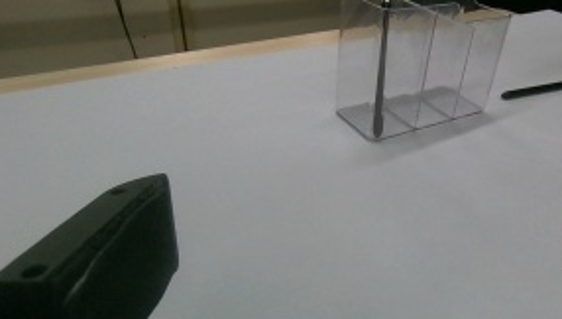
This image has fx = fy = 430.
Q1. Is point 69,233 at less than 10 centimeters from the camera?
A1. yes

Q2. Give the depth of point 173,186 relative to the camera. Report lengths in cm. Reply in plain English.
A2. Point 173,186 is at a depth of 28 centimeters.

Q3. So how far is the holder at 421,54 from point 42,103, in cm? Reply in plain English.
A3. Measured in 3D, the distance from the holder at 421,54 to point 42,103 is 31 centimeters.

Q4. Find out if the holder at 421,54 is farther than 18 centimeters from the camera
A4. yes

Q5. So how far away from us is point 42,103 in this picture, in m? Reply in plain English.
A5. The z-distance from the camera to point 42,103 is 0.38 meters.

